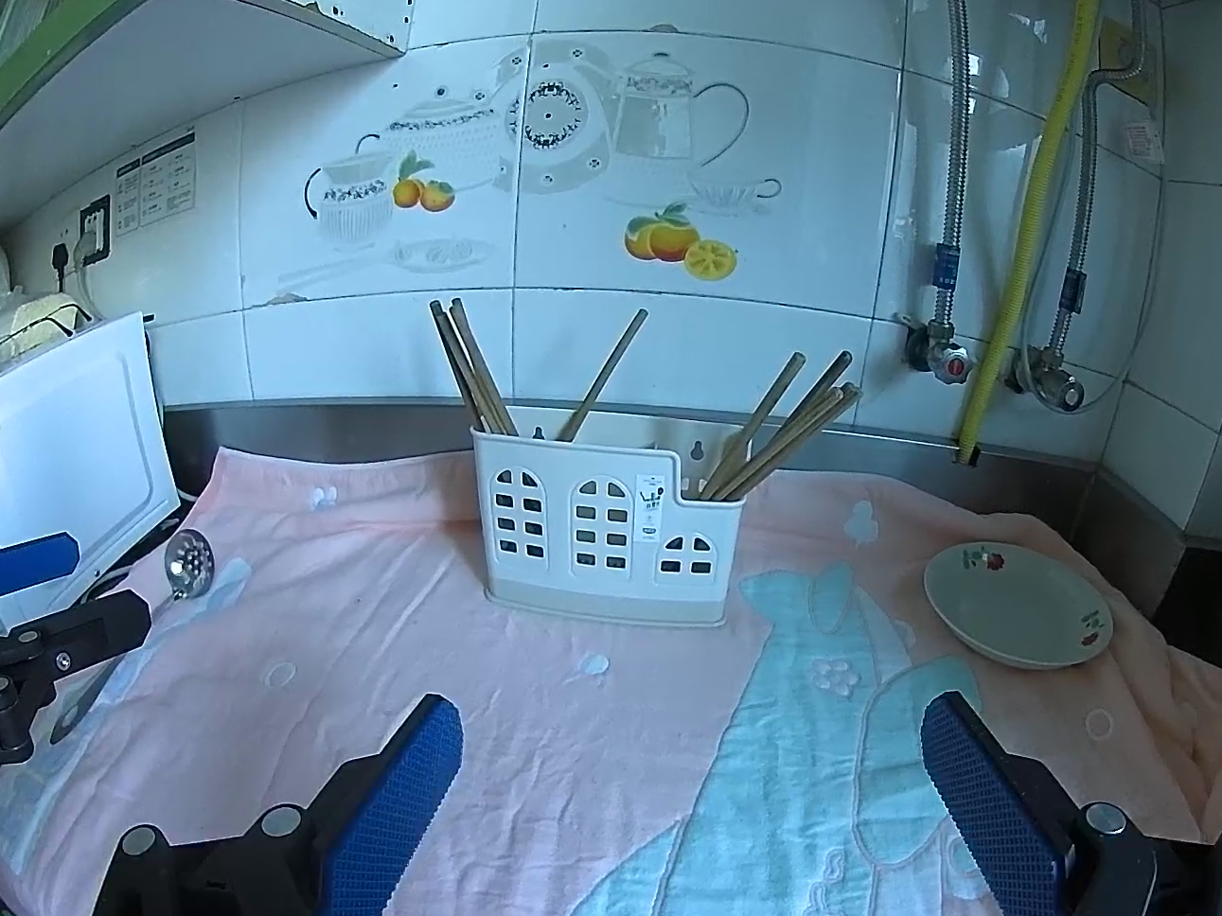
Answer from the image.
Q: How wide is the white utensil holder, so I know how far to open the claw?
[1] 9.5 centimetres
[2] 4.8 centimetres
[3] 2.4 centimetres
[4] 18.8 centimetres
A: 4
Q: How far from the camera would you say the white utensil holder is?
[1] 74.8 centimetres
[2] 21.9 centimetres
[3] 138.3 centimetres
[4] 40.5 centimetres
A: 4
